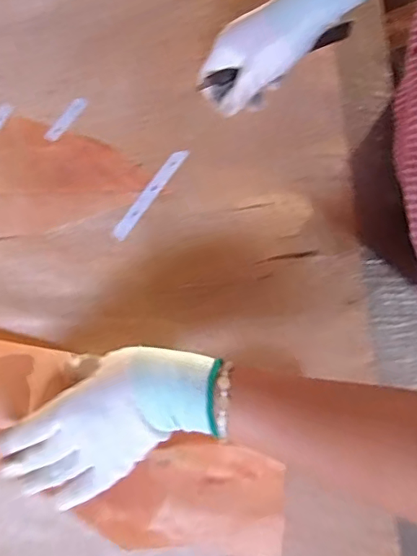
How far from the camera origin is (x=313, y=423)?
371 millimetres

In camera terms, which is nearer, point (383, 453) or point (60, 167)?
point (383, 453)

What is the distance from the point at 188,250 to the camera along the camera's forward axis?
19.72 inches

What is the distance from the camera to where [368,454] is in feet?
1.194

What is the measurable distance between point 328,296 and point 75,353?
254 mm

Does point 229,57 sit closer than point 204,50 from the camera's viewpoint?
Yes

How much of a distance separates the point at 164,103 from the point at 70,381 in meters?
0.296

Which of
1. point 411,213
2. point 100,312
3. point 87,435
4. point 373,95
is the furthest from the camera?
point 373,95

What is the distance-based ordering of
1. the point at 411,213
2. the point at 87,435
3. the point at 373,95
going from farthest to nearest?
the point at 373,95
the point at 87,435
the point at 411,213

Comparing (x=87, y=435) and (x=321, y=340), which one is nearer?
(x=87, y=435)

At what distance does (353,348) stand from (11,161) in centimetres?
39.1

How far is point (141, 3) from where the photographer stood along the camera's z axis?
1.661 ft

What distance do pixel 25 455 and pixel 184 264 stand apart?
0.217m

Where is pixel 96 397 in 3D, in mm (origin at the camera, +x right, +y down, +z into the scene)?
(-89, 91, 399)

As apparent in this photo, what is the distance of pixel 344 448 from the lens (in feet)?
1.205

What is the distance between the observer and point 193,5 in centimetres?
51.9

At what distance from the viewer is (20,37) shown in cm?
49.4

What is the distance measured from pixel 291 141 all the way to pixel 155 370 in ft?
0.935

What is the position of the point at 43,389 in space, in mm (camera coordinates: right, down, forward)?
(-149, 98, 454)

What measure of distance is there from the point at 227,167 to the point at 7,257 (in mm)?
243

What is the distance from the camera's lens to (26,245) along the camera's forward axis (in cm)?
47.9

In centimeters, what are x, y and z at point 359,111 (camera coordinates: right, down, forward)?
(16.7, -18.5, 54.8)

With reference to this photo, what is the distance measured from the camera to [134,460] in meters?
0.420
